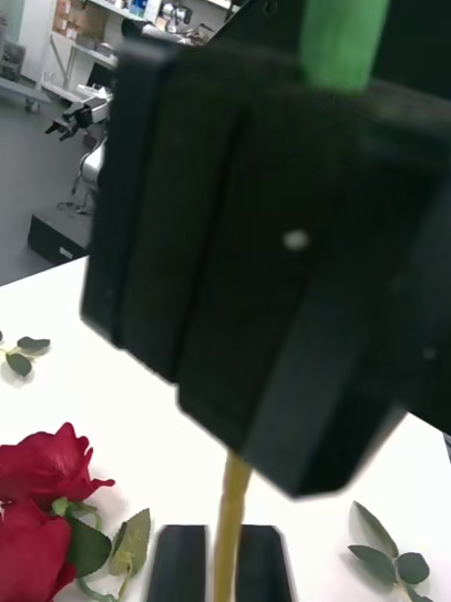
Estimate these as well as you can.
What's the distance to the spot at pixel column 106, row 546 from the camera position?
32.5 centimetres

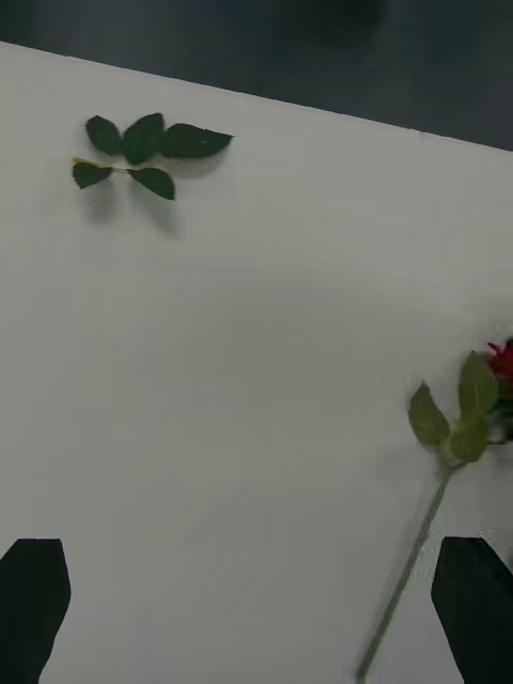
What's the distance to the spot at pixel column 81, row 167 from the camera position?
31.4 centimetres

